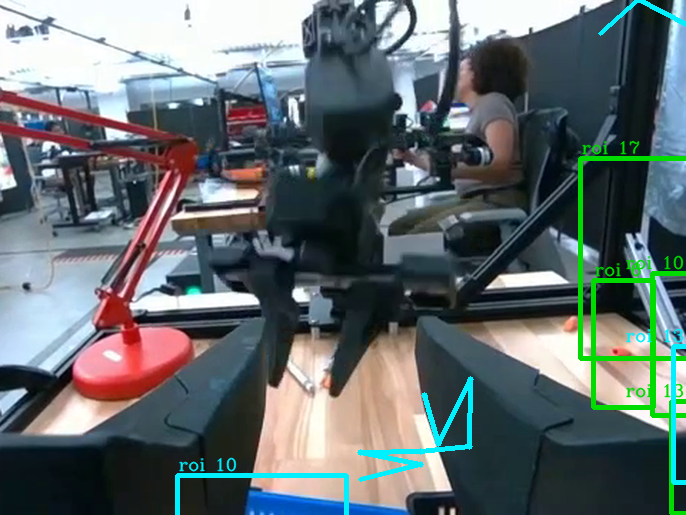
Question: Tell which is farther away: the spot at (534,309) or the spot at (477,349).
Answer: The spot at (534,309) lies farther out.

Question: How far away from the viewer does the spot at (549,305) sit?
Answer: Estimated at 663mm.

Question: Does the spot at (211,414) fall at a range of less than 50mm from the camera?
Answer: nope

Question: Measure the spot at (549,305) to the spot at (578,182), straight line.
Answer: Approximately 170mm.

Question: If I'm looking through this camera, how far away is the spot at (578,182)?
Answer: It's about 613mm away.

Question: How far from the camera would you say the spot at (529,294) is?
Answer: Depth: 701mm.

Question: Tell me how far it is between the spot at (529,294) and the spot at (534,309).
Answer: They're about 42mm apart.

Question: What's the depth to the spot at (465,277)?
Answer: It's roughly 660mm from the lens.

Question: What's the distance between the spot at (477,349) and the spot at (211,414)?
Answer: That's roughly 51mm.

